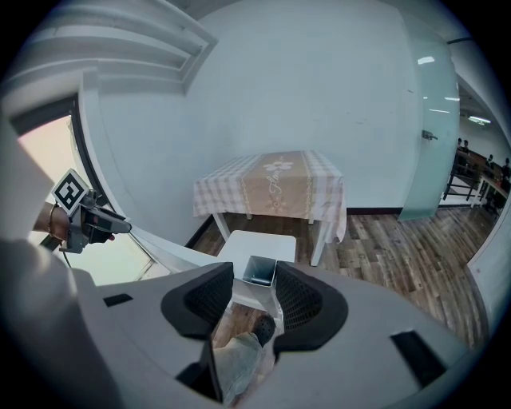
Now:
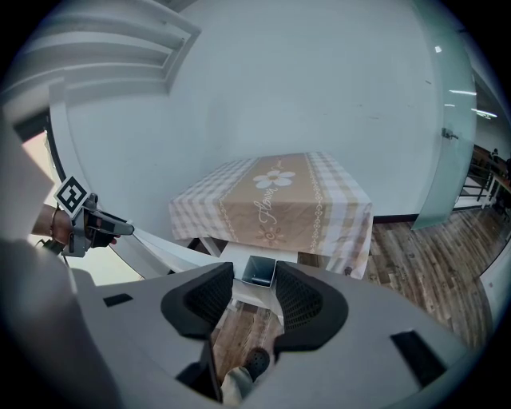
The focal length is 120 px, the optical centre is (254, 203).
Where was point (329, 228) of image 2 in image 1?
[317, 195]
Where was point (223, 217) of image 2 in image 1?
[242, 191]
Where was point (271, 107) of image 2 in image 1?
[275, 113]
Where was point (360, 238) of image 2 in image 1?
[339, 203]
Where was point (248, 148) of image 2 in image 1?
[255, 146]
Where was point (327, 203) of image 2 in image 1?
[314, 176]
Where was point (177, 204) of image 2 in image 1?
[202, 184]
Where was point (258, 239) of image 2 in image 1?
[267, 208]
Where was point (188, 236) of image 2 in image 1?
[207, 211]
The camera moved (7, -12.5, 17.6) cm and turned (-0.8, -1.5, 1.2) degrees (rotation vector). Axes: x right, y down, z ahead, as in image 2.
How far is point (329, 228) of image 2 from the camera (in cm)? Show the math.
Match in image 1: (317, 195)
Lens distortion: too large to triangulate
Estimated depth ≈ 32.5 cm
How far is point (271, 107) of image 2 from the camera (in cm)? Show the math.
Match in image 1: (275, 113)
Lens distortion: too large to triangulate
Estimated depth ≈ 72.2 cm
